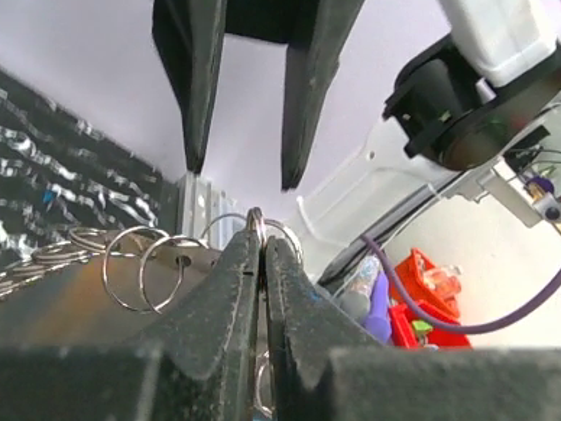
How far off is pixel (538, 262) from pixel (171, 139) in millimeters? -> 2388 millimetres.
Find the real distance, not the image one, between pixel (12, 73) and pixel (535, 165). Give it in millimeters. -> 3185 millimetres.
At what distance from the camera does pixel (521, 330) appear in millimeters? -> 2590 millimetres.
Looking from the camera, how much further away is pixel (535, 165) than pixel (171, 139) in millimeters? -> 2487 millimetres.
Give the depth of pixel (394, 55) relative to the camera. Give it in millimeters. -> 773 millimetres.
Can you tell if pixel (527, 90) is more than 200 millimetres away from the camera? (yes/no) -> Yes.
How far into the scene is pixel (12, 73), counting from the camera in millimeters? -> 701 millimetres.
